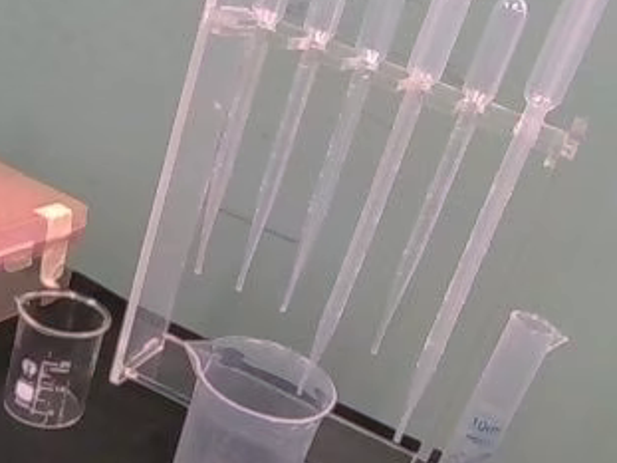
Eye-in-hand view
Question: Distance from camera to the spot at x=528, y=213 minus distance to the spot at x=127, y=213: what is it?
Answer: -6.2 inches

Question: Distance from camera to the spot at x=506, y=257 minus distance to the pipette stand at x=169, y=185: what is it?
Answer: 11.6 inches

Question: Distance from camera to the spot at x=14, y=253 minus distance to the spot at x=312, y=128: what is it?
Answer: -11.7 inches

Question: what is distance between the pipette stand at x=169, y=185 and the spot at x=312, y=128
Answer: 13.7 inches

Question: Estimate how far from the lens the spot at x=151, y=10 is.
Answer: 27.3 inches

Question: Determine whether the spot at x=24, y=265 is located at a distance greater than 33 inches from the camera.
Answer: Nope

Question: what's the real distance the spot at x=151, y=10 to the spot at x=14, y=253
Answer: 14.7 inches

